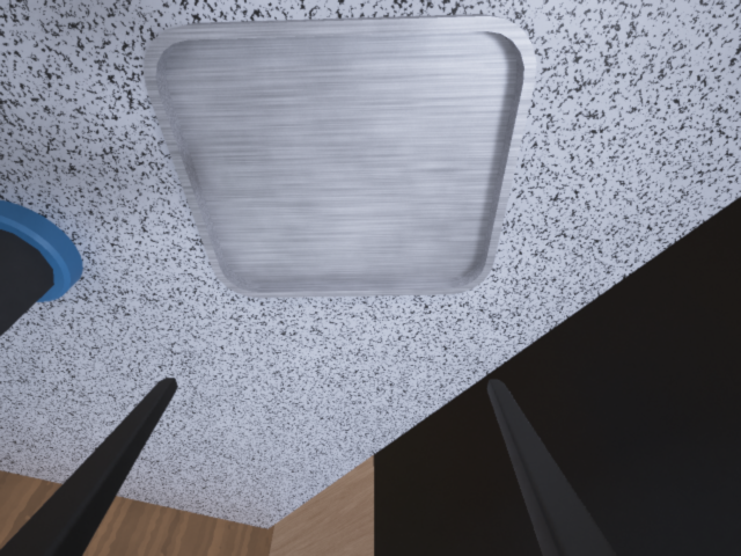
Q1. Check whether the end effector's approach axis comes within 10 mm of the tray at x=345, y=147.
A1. Nope

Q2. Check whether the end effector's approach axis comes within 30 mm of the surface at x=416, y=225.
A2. Nope

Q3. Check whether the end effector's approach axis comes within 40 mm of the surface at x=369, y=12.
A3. Nope

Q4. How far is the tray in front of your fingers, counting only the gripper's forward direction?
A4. ~191 mm

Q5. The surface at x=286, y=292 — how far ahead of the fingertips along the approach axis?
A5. ~197 mm

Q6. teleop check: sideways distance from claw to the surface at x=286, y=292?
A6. Left 62 mm

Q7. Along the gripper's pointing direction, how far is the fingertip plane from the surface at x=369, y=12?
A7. ~182 mm

